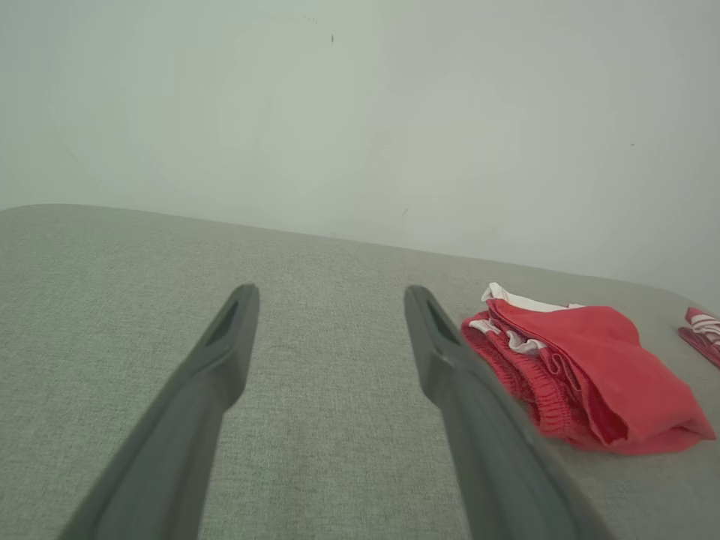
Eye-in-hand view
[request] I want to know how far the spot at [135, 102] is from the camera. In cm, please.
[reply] Depth: 53.8 cm.
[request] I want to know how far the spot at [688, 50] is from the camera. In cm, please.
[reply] Depth: 65.2 cm.
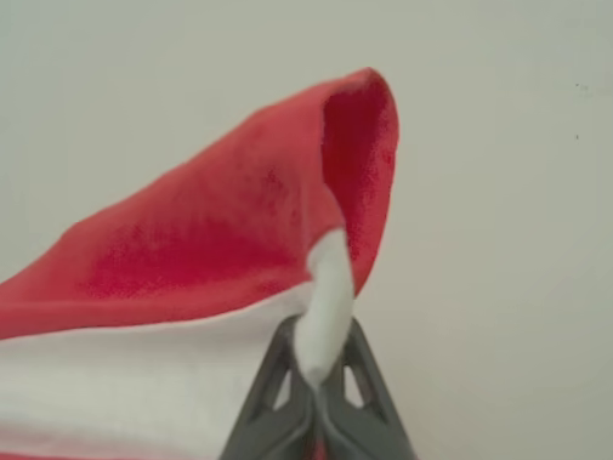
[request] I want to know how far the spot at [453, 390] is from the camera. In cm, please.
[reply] Depth: 25.2 cm.
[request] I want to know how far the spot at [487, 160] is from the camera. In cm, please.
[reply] Depth: 27.2 cm.
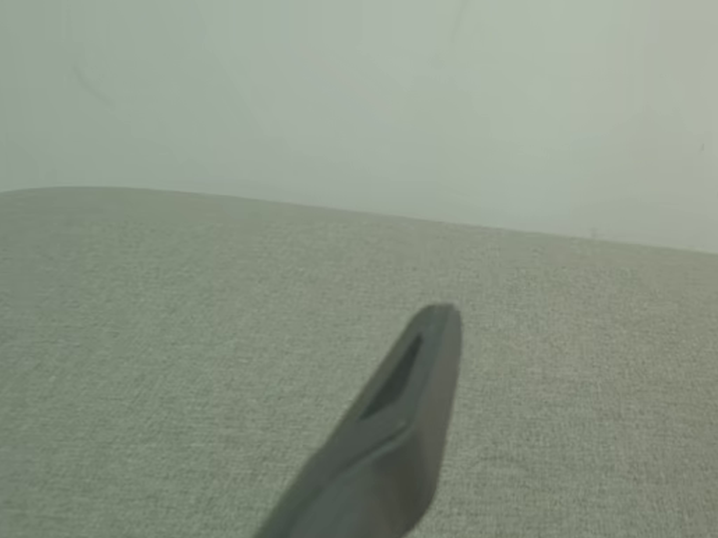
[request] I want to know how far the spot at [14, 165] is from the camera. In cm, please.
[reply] Depth: 74.2 cm.
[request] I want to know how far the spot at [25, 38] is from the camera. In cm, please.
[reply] Depth: 68.6 cm.
